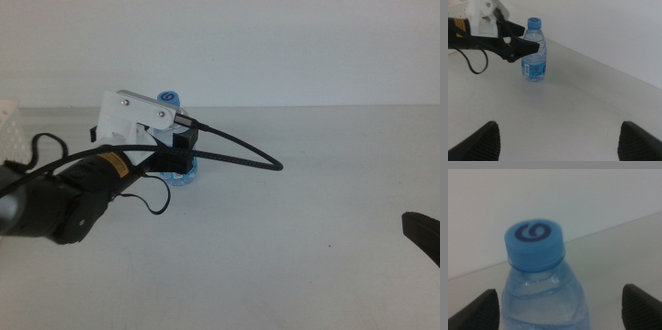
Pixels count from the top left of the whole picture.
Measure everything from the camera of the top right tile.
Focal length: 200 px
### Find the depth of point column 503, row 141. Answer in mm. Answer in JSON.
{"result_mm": 401}

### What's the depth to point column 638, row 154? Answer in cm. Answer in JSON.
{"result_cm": 9.6}

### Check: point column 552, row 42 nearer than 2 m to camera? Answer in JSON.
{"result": true}

